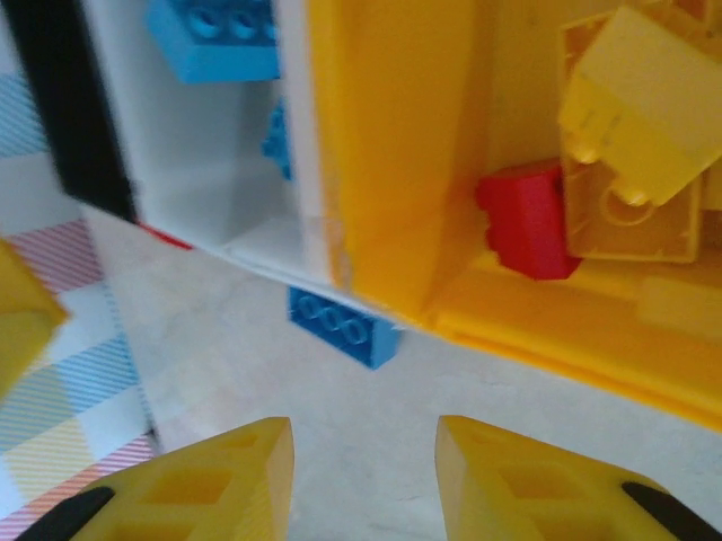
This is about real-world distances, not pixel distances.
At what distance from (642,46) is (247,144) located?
0.177 metres

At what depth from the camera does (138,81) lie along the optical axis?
0.585 feet

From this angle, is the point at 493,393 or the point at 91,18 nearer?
the point at 91,18

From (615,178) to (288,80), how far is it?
8.6 centimetres

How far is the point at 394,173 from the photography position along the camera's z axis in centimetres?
12.6

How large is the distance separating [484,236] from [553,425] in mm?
89

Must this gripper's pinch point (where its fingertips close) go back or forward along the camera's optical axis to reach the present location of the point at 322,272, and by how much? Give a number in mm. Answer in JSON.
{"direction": "forward", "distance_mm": 36}

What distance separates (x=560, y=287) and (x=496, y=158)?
53mm

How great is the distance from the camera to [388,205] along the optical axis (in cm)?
12.7

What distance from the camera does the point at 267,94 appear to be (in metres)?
0.221

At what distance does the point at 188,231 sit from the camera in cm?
21.2

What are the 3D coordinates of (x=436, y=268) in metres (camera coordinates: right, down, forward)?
(0.027, -0.001, 0.151)

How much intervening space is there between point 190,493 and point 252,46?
0.519 feet

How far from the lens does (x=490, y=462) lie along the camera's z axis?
0.069 m

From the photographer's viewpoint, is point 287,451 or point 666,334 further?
point 666,334

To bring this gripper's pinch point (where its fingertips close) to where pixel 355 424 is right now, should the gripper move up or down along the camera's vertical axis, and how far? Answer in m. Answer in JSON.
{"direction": "down", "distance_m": 0.064}

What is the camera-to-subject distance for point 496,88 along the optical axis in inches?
6.05

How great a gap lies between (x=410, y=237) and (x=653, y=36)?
0.249 ft

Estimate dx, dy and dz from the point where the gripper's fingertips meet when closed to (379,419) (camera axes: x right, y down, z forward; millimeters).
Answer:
(13, 55, 176)

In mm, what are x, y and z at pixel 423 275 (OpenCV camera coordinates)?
(22, 1, 147)

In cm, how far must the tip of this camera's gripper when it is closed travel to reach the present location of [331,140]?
7.0

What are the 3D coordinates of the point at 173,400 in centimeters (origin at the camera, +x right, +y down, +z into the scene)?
(-22.2, 15.6, 53.6)

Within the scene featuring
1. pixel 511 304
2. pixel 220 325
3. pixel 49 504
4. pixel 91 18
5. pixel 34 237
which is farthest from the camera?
pixel 49 504

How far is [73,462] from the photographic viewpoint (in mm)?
624

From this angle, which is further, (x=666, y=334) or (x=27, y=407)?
(x=27, y=407)

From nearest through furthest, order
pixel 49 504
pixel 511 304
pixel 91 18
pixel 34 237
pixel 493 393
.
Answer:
pixel 511 304 < pixel 91 18 < pixel 493 393 < pixel 34 237 < pixel 49 504

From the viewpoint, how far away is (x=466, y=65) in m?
0.140
